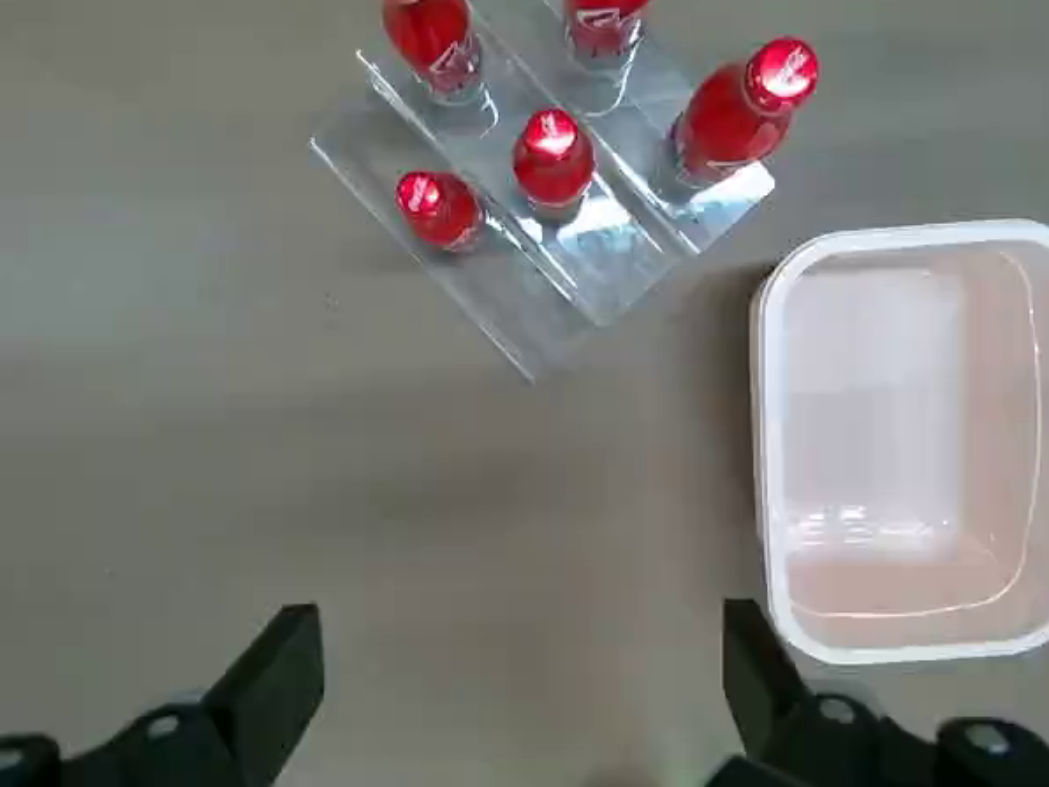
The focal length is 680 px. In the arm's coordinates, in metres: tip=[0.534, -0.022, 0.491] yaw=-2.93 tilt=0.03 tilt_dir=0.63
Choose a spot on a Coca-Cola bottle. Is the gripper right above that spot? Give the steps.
Coca-Cola bottle: at (555, 162)
Going straight down, the gripper lands at: (571, 359)
Error right in the picture ≈ -0.002 m
Error up in the picture ≈ 0.134 m
Picture right, in the arm's axes = (cos(yaw), sin(yaw)) = (cos(-2.93), sin(-2.93)) = (-0.978, -0.210)
Picture up, in the arm's axes = (-sin(yaw), cos(yaw)) = (0.210, -0.978)
Move = error right * picture right + error up * picture up = -0.002 * (-0.978, -0.210) + 0.134 * (0.210, -0.978) = (0.030, -0.131) m
Target = tip + move = (0.534, -0.022) + (0.030, -0.131) = (0.564, -0.153) m
Distance to move = sqrt(0.030^2 + (-0.131)^2) = 0.134 m
Lined up (within 0.02 m)? 0.134 >= 0.02, so no
